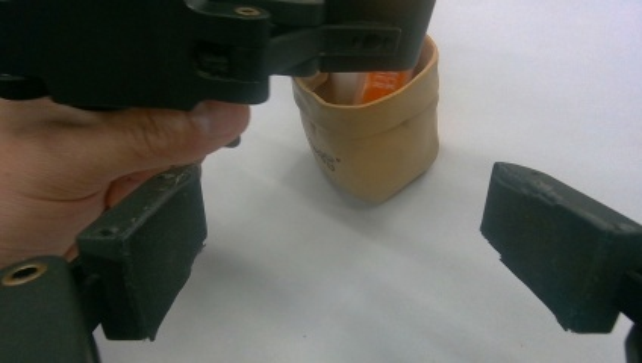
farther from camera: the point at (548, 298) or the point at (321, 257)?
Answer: point at (321, 257)
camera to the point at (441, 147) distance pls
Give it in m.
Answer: 0.211
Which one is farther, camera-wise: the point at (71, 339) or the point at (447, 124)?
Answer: point at (447, 124)
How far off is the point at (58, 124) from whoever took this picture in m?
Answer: 0.101
